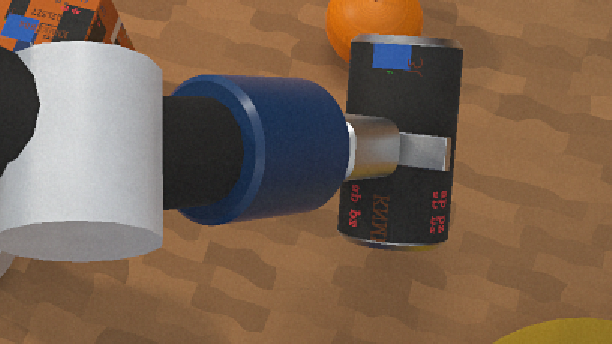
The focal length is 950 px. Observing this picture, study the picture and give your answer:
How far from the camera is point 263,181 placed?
1.364 ft

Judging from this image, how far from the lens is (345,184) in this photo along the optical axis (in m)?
0.558

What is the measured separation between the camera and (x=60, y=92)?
34.9 centimetres

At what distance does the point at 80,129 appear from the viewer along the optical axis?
34.5 centimetres

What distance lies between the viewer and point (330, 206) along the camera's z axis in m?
0.732

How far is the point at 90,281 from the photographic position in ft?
2.364

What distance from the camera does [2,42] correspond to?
62.2cm

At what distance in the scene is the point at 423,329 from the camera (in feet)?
2.300

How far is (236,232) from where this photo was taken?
0.728 m
